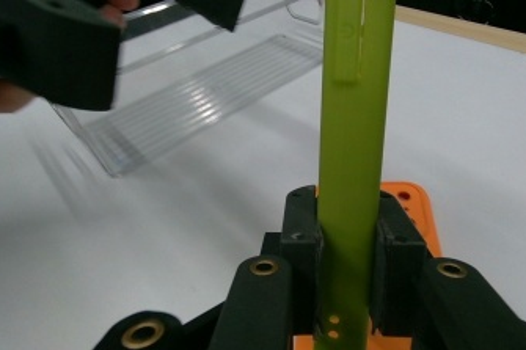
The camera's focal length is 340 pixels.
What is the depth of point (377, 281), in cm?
8.0
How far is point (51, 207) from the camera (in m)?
0.248
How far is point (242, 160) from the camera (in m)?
0.263
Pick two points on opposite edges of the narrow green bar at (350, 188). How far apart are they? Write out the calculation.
Actual size ~ 1.4 cm
Opposite edges: (320, 187), (379, 189)
Apparent size = sqrt((379 - 320)**2 + (189 - 187)**2) = 59 px
